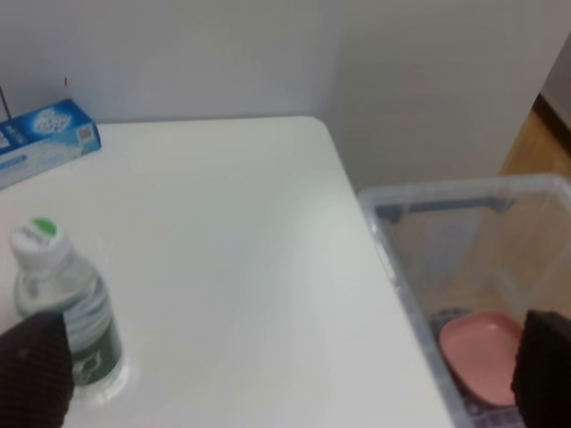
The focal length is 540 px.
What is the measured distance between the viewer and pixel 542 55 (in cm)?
73.5

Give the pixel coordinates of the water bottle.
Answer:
(62, 308)

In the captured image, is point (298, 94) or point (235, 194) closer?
point (235, 194)

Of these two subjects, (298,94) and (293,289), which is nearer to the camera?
(293,289)

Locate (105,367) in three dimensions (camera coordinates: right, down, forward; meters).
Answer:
(-0.139, 0.118, 0.424)

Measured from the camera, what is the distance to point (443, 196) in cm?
67.1

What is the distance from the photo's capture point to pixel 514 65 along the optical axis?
2.422 ft

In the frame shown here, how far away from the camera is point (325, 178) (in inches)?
25.81

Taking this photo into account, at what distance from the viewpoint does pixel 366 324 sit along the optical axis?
513mm

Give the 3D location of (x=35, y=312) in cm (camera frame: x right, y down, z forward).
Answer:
(-15.9, 6.1, 34.8)

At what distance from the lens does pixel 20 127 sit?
0.600m

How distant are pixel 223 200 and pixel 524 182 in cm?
38.3

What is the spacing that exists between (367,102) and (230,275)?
33.7 centimetres

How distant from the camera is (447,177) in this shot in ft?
2.958

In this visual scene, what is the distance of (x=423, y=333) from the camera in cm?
51.5

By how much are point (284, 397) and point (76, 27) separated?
0.433 m

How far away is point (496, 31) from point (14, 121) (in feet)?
1.933

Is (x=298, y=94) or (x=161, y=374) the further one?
(x=298, y=94)
